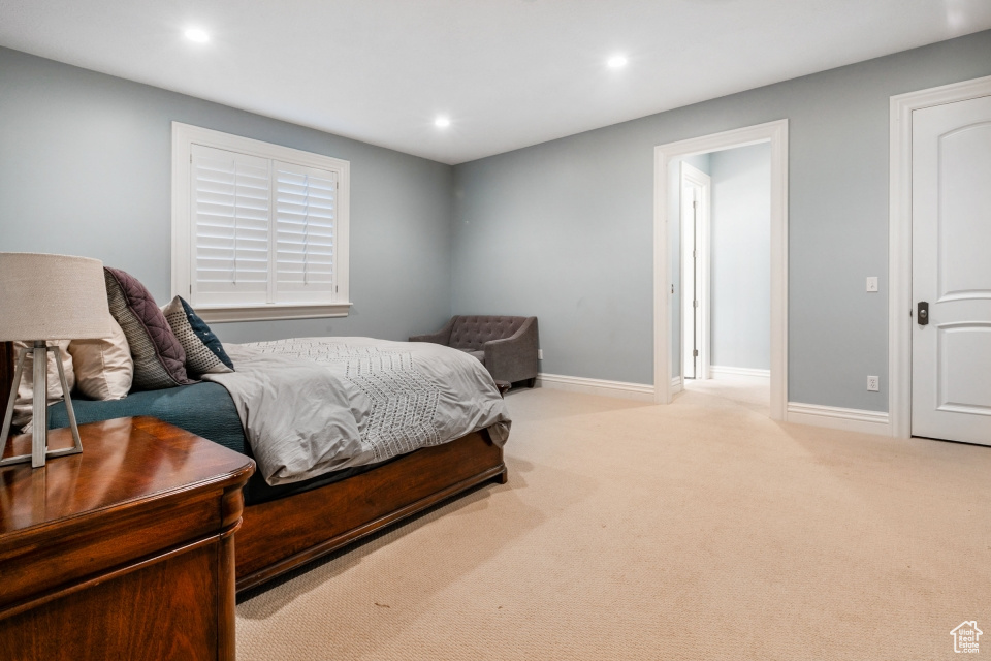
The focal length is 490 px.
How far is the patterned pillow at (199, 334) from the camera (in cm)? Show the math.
Endpoints: (176, 295), (215, 373)
Real size ~ 34.2 cm
Size in the image = sqrt((215 - 176)**2 + (373 - 295)**2) = 87 px
Distance = focal length * real size / size in the image = 490 * 34.2 / 87 = 192.6 cm
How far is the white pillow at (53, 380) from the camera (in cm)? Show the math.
Endpoints: (28, 341), (26, 432)
Real size ~ 25.1 cm
Size in the image = sqrt((28 - 26)**2 + (432 - 341)**2) = 91 px
Distance = focal length * real size / size in the image = 490 * 25.1 / 91 = 135.2 cm
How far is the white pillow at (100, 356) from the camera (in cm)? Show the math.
Endpoints: (110, 315), (110, 400)
Real size ~ 26.8 cm
Size in the image = 400 - 315 = 85 px
Distance = focal length * real size / size in the image = 490 * 26.8 / 85 = 154.5 cm
